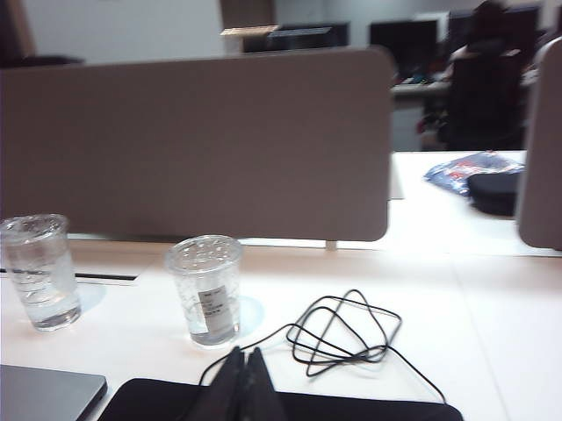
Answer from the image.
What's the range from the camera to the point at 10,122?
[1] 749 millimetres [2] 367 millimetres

[1] 749 millimetres

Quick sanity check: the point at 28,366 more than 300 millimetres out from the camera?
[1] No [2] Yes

[2] Yes

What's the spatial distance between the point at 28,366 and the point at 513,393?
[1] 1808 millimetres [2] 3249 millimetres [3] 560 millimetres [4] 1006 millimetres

[3] 560 millimetres

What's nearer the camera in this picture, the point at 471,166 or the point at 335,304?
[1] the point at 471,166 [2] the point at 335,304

[2] the point at 335,304

